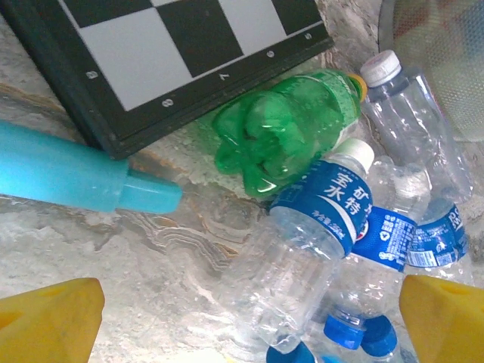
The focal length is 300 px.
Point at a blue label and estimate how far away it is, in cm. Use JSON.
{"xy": [386, 241], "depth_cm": 22.7}
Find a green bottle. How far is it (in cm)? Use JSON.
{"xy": [274, 130], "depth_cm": 15.7}
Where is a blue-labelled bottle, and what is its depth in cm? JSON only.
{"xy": [273, 286], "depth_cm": 16.8}
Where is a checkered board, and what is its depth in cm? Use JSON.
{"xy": [150, 64], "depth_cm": 14.9}
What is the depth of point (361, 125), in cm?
29.9
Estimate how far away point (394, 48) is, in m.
0.306
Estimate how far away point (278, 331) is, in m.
0.163
